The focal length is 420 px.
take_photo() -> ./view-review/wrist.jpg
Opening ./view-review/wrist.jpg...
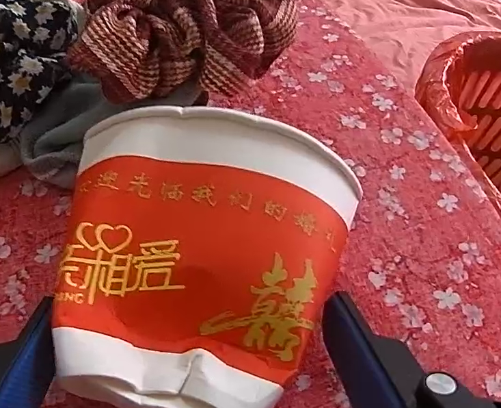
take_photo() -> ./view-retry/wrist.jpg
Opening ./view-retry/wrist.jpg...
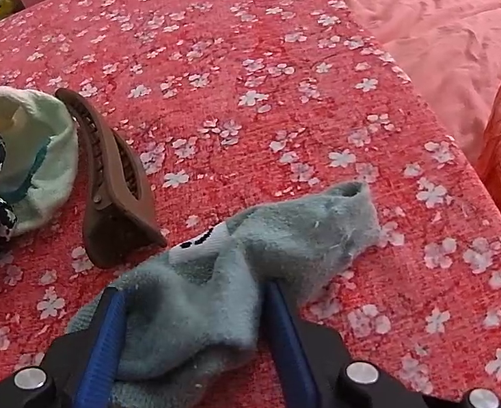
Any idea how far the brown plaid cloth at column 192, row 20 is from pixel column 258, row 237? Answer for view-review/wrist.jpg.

around 8.6 cm

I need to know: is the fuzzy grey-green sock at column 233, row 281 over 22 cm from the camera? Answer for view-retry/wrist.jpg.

no

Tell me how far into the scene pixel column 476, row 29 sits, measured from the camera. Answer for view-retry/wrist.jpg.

around 60.3 cm

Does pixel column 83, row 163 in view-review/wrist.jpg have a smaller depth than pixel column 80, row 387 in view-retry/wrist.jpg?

no

